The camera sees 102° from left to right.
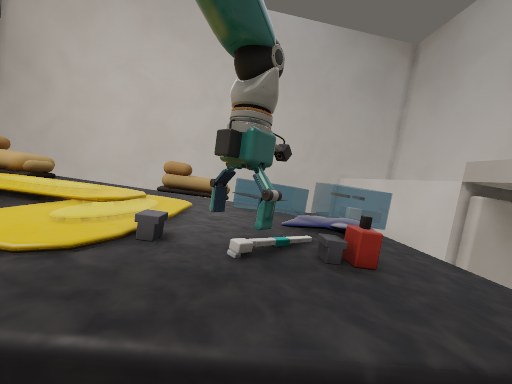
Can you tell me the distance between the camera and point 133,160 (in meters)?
1.704

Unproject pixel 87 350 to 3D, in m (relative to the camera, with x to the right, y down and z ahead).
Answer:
(-0.119, 0.112, 0.147)

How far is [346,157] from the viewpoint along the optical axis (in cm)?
184.4

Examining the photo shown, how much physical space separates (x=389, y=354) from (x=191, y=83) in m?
1.935

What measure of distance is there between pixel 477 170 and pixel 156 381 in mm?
1140

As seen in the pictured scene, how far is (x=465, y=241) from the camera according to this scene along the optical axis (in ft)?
2.730

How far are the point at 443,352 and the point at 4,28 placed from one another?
2824mm

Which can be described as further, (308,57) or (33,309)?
(308,57)

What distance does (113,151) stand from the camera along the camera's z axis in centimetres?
168.6

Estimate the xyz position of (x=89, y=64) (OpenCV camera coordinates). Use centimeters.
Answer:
(-129.9, -99.4, 162.2)

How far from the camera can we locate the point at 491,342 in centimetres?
22.1

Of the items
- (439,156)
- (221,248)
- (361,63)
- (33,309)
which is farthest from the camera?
(361,63)

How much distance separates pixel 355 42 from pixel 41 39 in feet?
8.167

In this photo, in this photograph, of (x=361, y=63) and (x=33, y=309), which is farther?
(x=361, y=63)

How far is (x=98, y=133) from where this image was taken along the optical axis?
65.60 inches

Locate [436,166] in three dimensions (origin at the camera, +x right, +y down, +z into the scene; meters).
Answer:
(1.265, -0.179, 1.458)

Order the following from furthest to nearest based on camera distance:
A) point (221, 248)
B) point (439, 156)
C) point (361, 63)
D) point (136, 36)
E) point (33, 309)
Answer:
point (361, 63), point (136, 36), point (439, 156), point (221, 248), point (33, 309)

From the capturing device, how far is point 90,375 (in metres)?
0.145

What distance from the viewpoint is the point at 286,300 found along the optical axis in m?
0.238

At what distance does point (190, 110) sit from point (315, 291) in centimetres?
175.7

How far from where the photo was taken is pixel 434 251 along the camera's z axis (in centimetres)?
91.0

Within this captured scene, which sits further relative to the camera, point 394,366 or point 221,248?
point 221,248

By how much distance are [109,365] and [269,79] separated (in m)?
0.321
